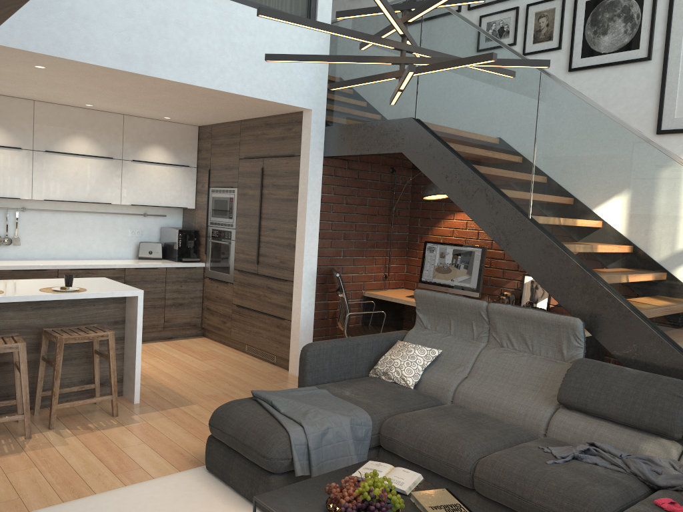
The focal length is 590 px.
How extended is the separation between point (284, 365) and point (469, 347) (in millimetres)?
2220

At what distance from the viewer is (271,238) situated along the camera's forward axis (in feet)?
18.7

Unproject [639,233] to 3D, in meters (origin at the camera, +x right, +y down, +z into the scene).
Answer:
(1.68, -0.13, 3.33)

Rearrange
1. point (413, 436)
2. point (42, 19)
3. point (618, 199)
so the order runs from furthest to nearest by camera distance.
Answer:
point (42, 19) → point (618, 199) → point (413, 436)

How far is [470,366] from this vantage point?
3833 millimetres

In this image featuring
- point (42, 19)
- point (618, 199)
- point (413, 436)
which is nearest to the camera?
point (413, 436)

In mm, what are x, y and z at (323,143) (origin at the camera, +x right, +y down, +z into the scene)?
(-165, -1014, 5336)

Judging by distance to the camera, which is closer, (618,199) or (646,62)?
(618,199)

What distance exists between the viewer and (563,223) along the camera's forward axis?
3673 mm

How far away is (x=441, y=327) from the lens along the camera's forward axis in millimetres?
4199

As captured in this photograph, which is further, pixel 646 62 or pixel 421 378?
pixel 646 62

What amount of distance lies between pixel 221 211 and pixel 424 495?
5.56m

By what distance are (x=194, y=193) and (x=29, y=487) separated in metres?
4.22

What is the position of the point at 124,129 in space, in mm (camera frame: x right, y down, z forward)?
(-2281, -1335, 6215)

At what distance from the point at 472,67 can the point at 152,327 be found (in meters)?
4.93

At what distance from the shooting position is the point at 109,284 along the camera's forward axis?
456 centimetres

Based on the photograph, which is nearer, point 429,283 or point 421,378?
point 421,378

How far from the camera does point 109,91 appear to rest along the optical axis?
4919 millimetres

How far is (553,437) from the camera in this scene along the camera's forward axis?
3.19 meters

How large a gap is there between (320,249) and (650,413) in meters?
3.17

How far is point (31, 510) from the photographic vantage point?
9.27 feet

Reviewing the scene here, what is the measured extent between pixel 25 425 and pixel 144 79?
8.19ft

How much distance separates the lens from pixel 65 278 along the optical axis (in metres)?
4.20
